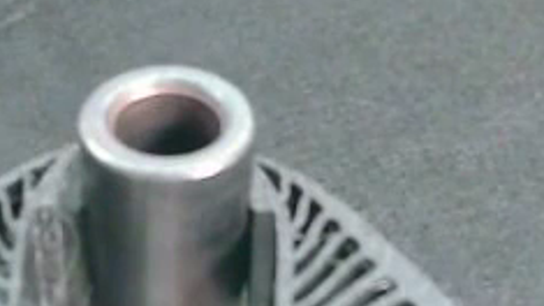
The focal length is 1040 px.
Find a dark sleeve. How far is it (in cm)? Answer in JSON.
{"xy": [160, 277], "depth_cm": 11.6}
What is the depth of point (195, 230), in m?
0.112
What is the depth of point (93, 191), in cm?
11.4
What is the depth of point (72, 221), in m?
0.117
